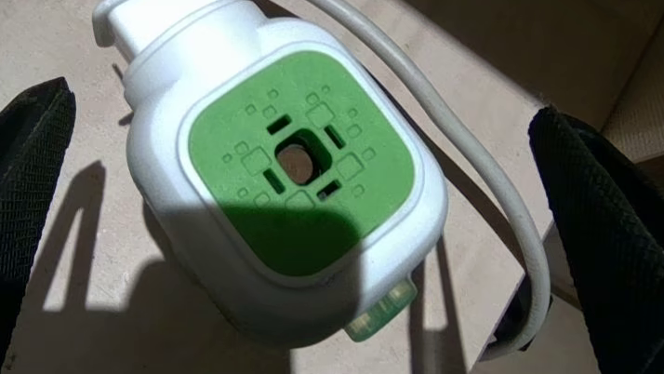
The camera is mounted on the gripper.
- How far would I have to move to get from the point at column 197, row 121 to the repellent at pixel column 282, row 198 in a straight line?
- approx. 20 mm
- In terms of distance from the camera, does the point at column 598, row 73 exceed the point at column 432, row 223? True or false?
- true
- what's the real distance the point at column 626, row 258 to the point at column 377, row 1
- approx. 153 mm
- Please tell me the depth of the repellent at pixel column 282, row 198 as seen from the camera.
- approx. 106 mm
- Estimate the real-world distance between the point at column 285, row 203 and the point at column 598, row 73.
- approx. 178 mm
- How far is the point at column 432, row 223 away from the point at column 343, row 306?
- approx. 23 mm
